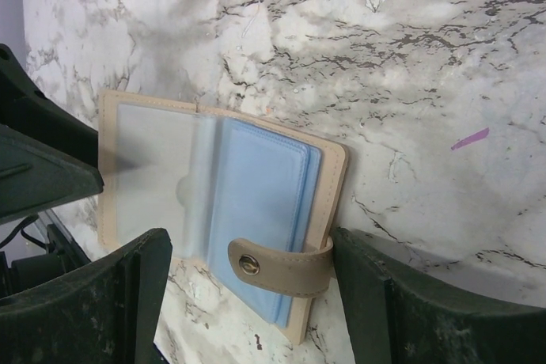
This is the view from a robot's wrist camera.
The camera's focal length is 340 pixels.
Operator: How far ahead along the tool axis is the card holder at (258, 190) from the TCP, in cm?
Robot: The forward offset of the card holder at (258, 190) from the gripper's fingertips along the gripper's pointing direction is 3.4 cm.
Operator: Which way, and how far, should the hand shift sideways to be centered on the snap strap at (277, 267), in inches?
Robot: The left/right gap between the gripper fingers and the snap strap at (277, 267) measures 0.4 in to the right.
